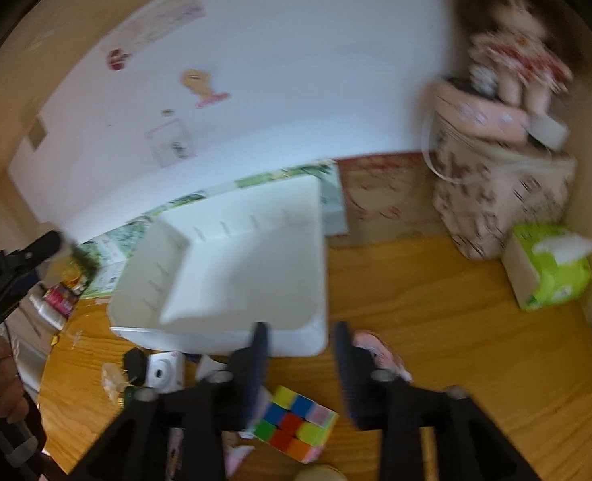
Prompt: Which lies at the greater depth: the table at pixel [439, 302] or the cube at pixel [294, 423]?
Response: table

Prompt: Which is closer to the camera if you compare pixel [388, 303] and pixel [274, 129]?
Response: pixel [388, 303]

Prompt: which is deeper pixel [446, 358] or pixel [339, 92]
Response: pixel [339, 92]

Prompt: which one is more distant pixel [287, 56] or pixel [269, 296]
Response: pixel [269, 296]

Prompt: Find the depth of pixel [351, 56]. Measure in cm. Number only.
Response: 24.7

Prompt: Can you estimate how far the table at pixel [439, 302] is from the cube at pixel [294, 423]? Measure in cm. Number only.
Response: 21.6

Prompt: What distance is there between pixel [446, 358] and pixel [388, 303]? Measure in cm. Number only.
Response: 10.0

